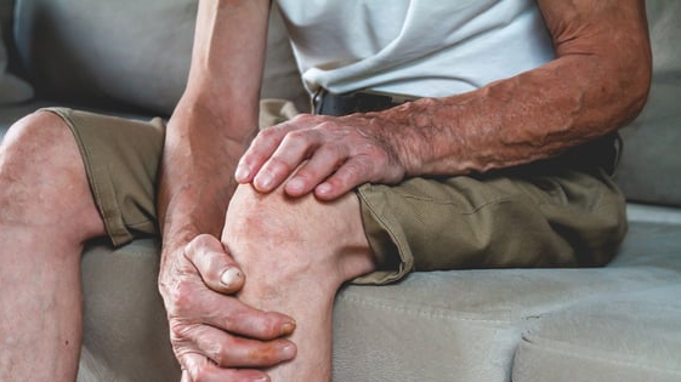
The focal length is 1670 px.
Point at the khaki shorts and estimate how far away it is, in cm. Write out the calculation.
Pixel: (393, 212)
Edges: (88, 169), (622, 232)
Size in pixels = √((622 - 88)² + (232 - 169)²) = 538 px
Real size ≈ 52.0 cm
Distance = focal length × real size / size in pixels = 1670 × 52.0 / 538 = 161.4 cm
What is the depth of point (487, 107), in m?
1.571
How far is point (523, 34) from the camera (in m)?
1.715
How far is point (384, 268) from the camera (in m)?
1.539
